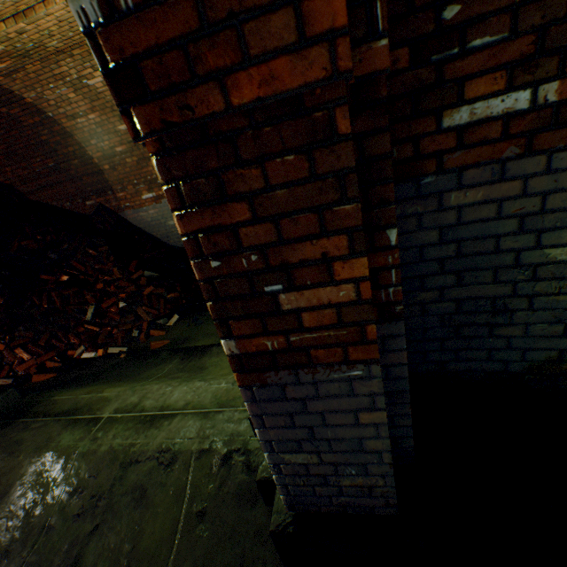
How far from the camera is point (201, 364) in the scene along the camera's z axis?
405cm

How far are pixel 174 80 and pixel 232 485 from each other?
2557 mm

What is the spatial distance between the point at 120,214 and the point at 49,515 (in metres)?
6.49

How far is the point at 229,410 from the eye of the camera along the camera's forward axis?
2730 mm

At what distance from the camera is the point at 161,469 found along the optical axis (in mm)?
2404

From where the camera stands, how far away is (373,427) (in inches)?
52.6

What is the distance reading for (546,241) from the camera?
142 cm

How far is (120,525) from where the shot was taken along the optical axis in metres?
2.23

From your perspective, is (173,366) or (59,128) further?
(59,128)

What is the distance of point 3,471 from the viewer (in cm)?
280

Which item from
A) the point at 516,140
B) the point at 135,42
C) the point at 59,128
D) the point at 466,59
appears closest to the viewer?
the point at 135,42

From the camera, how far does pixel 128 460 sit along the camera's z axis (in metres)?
2.53

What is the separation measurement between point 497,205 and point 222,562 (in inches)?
108

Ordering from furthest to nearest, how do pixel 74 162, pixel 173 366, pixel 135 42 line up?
pixel 74 162 → pixel 173 366 → pixel 135 42

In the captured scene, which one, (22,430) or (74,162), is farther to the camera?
(74,162)

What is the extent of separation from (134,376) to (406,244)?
13.5 feet

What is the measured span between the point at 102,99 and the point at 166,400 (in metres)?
5.77

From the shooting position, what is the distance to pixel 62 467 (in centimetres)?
266

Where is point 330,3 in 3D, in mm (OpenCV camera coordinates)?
(116, -684, 694)

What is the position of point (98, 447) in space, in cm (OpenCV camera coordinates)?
(-175, 156, 269)

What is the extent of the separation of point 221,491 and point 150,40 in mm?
2685

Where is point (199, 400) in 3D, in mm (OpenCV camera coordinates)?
(-870, 1220, 2947)

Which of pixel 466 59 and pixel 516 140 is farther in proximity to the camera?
pixel 516 140
